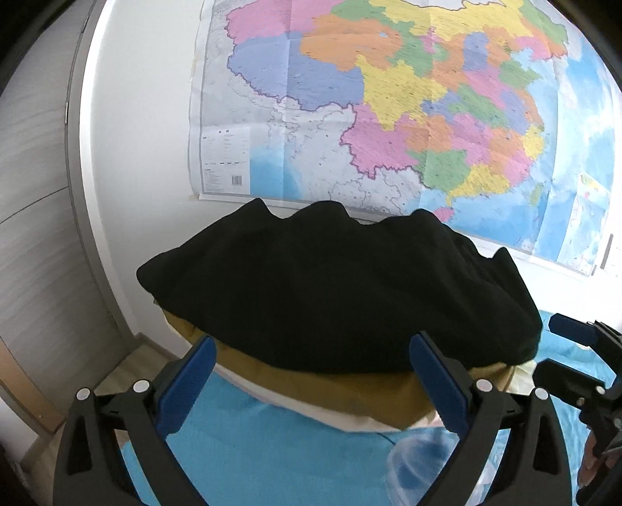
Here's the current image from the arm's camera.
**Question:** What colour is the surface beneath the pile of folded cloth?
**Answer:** It is blue.

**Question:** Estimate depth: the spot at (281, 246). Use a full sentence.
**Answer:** The camera sees the spot at (281, 246) at a depth of 24.1 cm.

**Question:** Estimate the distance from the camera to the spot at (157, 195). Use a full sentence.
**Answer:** Seen from the camera, the spot at (157, 195) lies at a depth of 56.3 cm.

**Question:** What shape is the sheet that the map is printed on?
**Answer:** It is rectangular.

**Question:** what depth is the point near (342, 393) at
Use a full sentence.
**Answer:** The z-distance from the camera to the point near (342, 393) is 17.8 cm.

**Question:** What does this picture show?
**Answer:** A robot gripper's two jaws reach toward a stack of folded cloth, with black on top, on a blue surface in front of a wall with a colourful map.

